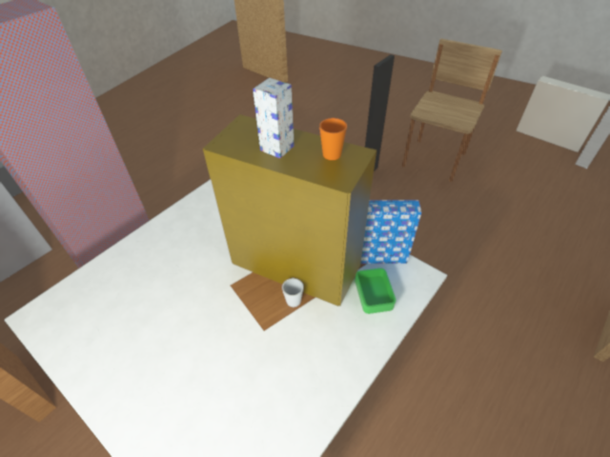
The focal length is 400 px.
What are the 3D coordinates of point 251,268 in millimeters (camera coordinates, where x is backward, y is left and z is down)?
(-1578, 214, 161)

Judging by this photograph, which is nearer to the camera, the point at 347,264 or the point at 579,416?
the point at 347,264

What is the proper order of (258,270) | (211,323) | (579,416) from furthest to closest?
(579,416)
(258,270)
(211,323)

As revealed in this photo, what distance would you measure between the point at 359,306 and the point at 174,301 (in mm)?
699

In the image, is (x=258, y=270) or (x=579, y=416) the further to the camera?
(x=579, y=416)

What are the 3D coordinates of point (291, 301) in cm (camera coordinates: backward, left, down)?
(-144.3, 5.0, 26.5)

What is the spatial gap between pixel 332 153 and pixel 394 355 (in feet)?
4.525

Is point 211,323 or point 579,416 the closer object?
point 211,323

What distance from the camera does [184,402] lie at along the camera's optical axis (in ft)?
4.119

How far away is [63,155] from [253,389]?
1.348 metres

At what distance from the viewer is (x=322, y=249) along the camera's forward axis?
4.197ft

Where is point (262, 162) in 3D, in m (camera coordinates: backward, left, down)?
(-1.155, 0.123, -0.193)

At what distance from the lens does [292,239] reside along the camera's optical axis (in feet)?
4.315

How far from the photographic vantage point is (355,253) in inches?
55.35

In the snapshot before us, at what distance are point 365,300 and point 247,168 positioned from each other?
0.681m

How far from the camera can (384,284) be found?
5.054 feet

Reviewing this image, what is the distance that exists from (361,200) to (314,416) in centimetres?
68.1

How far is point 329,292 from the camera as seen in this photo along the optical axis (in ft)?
4.721

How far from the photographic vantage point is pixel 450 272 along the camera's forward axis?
8.100 feet

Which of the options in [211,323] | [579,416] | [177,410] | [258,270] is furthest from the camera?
[579,416]

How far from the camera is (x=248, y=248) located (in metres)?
1.483

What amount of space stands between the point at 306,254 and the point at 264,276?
30.4 cm

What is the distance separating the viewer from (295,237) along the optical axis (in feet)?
4.259
